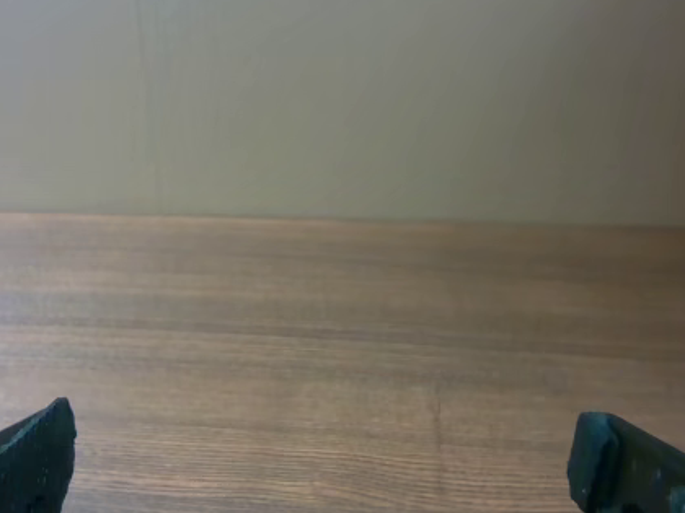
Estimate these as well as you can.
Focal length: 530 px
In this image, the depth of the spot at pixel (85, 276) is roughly 50.7cm.
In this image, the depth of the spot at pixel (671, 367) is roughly 40.4cm.
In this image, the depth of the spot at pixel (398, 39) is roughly 54.3cm.
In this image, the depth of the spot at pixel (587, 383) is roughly 38.5cm.
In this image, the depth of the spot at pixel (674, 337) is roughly 43.8cm.
